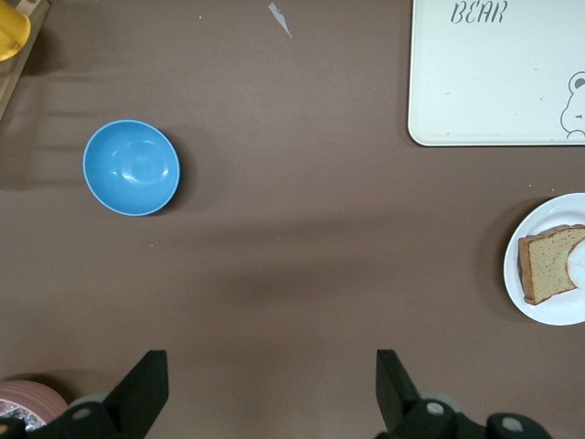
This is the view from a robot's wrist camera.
The camera sees the plate at (548, 311) at a depth of 59 centimeters.
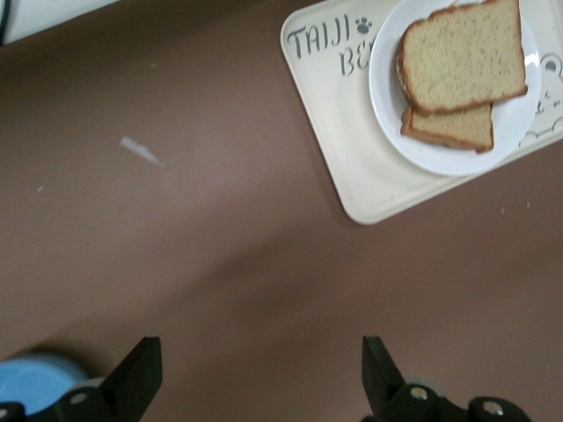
The camera sees the white plate at (387, 96) at a depth of 42 centimeters.
